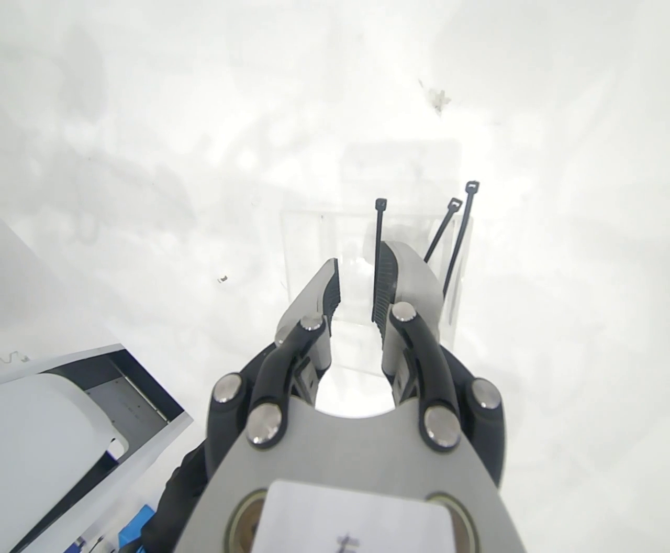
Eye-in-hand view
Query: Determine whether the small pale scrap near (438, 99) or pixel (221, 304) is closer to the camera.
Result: small pale scrap near (438, 99)
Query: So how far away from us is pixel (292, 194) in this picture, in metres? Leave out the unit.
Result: 0.163
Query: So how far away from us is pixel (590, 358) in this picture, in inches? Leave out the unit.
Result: 5.3
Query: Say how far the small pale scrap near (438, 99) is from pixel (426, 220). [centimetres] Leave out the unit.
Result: 6.3
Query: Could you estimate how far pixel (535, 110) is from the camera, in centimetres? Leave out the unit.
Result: 11.2
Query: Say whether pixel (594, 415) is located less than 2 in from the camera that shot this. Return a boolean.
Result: False
